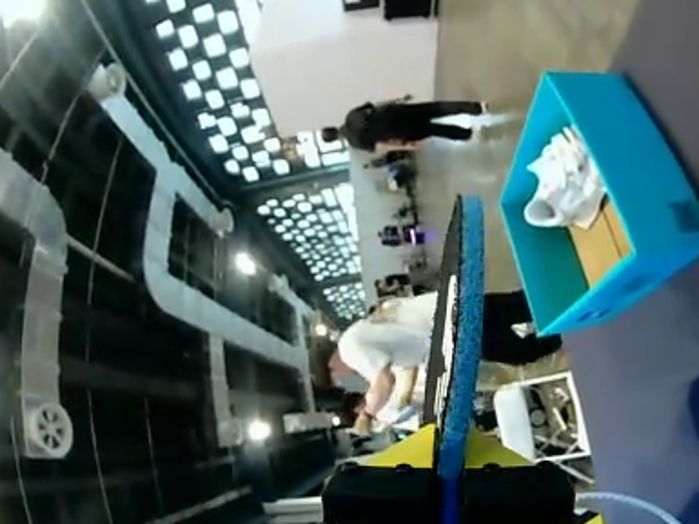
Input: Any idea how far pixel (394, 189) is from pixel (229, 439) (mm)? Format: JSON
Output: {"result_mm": 5748}
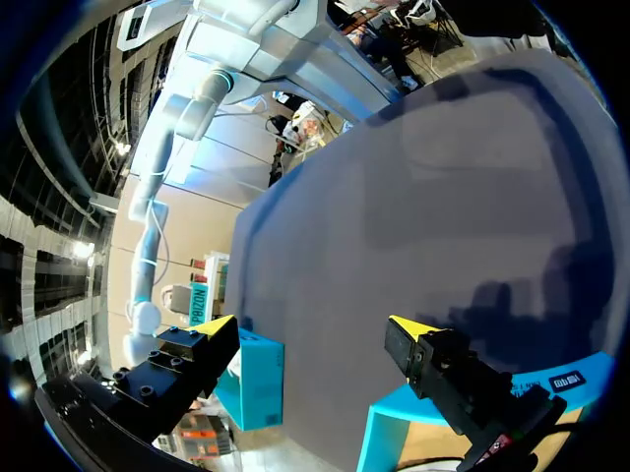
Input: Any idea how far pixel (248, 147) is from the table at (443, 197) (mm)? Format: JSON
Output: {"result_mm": 2823}
